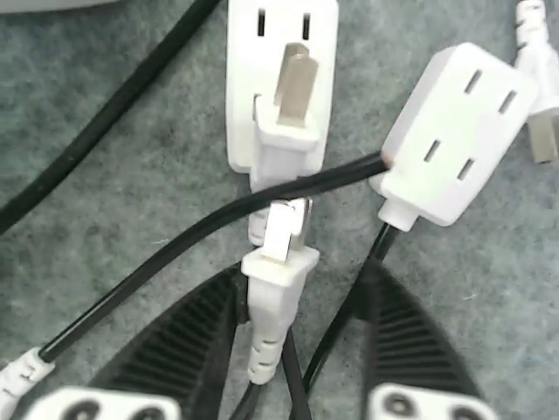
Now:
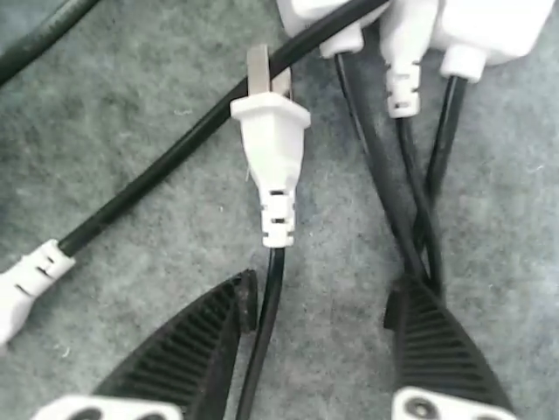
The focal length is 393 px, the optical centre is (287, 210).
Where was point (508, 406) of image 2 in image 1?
on the gripper
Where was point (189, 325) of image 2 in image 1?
on the gripper
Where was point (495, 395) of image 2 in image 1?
on the gripper
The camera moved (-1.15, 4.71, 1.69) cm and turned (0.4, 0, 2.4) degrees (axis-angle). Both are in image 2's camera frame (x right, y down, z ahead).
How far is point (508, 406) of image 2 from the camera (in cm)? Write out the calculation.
Same point in image 1: it moves with the camera, so can't triangulate
Depth by eye ≈ 7.8 cm
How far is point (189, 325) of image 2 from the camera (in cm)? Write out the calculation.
Same point in image 1: it moves with the camera, so can't triangulate
Depth by eye ≈ 9.8 cm
